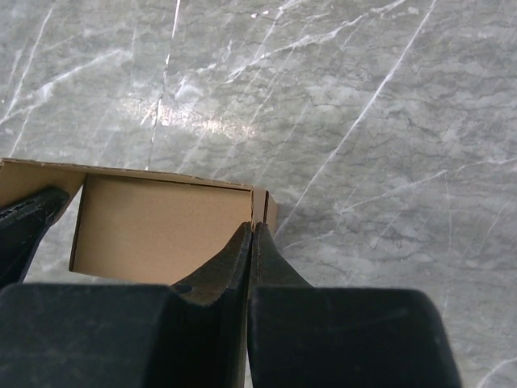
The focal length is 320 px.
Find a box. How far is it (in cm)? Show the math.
Position in the image: (149, 226)
Edges: (130, 279), (139, 171)
Span in the image = √((139 - 130)² + (279 - 171)²) = 108 px
True span ≈ 6.2 cm
Depth = focal length × true span / span in the image = 320 × 6.2 / 108 = 18.4 cm
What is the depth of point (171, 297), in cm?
3.6
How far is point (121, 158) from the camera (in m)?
0.29
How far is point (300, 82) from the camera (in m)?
0.27
